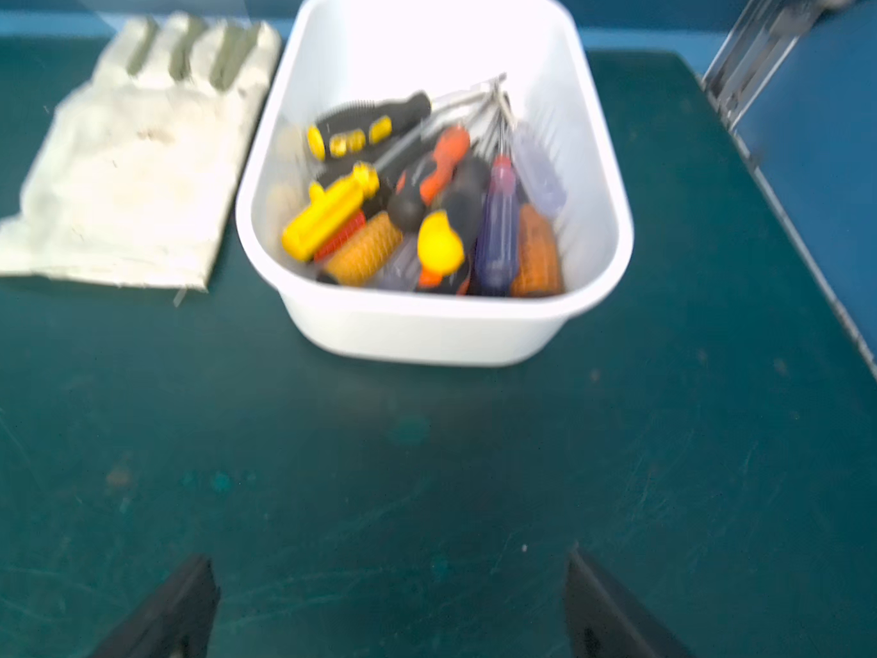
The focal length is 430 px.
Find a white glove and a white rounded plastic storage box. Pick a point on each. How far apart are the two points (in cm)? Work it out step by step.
White glove: at (138, 166), depth ≈ 27.8 cm
White rounded plastic storage box: at (377, 43), depth ≈ 29.7 cm
Difference in the image plane ≈ 17.7 cm
Depth difference = 29.7 − 27.8 = 1.9 cm
Straight-line distance = √(difference in the image plane² + depth difference²) = √(17.7² + 1.9²) = 17.8 cm
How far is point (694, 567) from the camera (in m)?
0.180
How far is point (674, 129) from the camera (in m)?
0.327
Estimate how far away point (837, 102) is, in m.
0.284
